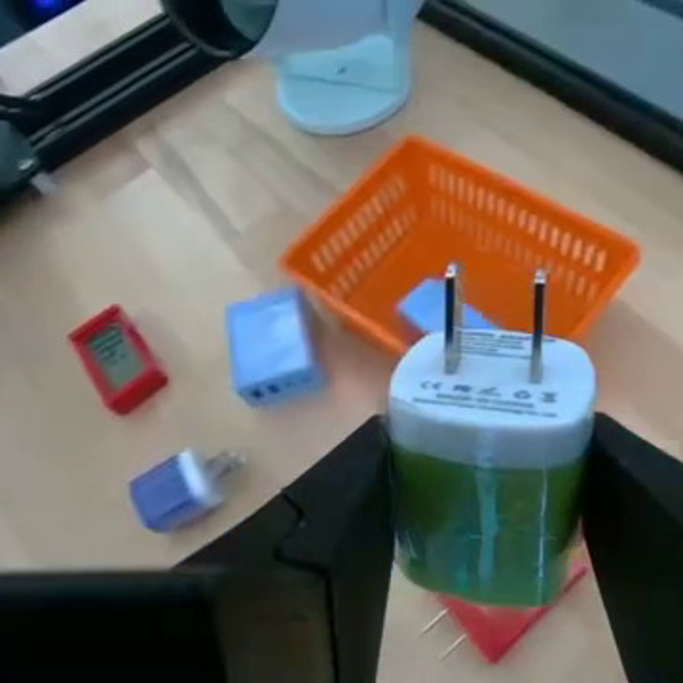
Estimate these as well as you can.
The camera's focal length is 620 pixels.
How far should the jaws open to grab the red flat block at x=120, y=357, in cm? 3.7 cm, roughly.
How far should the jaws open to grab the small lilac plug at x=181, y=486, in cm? 3.3 cm, roughly.
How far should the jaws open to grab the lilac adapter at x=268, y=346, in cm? 4.6 cm, roughly.
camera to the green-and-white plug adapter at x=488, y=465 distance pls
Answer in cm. 8.6 cm from the camera.
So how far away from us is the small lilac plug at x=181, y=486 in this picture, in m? Roughly 0.300 m.
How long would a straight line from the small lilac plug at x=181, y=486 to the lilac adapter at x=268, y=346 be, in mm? approx 83 mm
